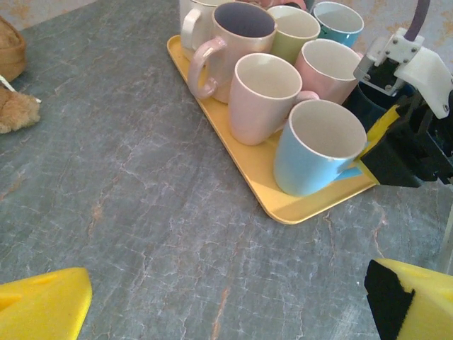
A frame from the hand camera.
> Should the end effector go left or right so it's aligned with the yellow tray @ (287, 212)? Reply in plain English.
Hmm, right.
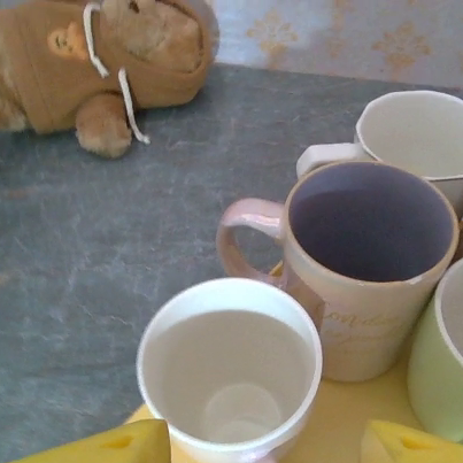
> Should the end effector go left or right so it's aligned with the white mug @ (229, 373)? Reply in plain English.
Hmm, left.
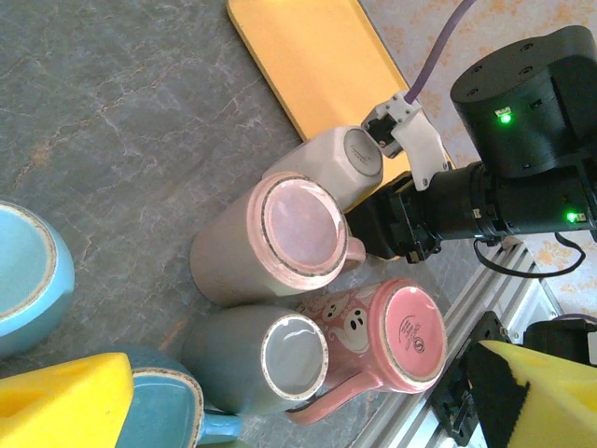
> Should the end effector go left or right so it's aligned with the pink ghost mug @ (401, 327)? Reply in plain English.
Hmm, right.
